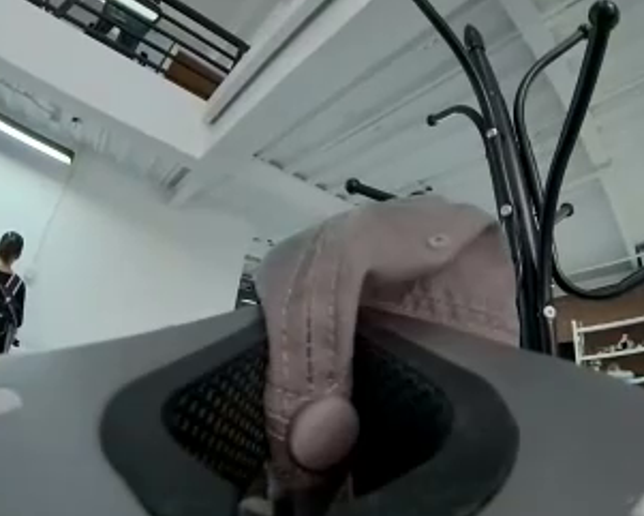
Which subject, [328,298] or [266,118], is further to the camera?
[266,118]

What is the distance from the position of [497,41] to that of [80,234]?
339.8 centimetres

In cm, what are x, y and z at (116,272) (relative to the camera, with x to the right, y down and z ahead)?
(-184.2, 22.9, 273.4)

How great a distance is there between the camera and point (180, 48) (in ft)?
7.233

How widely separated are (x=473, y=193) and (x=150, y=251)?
115.13 inches

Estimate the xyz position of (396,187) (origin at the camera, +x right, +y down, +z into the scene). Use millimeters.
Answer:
(609, -549, 2534)

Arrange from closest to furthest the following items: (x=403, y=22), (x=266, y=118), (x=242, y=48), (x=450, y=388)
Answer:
(x=450, y=388) < (x=403, y=22) < (x=266, y=118) < (x=242, y=48)

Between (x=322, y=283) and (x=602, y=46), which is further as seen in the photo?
(x=602, y=46)

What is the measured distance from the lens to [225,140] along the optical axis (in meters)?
1.755

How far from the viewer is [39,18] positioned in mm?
1310

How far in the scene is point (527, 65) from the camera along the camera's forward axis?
3.951 ft

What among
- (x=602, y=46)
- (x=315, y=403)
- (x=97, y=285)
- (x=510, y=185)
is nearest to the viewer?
(x=315, y=403)

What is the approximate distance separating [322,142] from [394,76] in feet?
2.506

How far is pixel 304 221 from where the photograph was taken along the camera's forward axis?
3.437m

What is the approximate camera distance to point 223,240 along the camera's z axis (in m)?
3.346

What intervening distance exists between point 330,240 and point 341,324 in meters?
0.026

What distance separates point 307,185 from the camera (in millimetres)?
2589

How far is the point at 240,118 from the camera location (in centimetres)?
154.4

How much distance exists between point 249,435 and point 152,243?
3.248 metres

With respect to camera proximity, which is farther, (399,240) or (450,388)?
(399,240)

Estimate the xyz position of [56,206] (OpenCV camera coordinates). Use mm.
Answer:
(-2370, -297, 2422)

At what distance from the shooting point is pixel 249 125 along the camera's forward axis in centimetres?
158.6

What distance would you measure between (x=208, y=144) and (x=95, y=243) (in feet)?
5.307
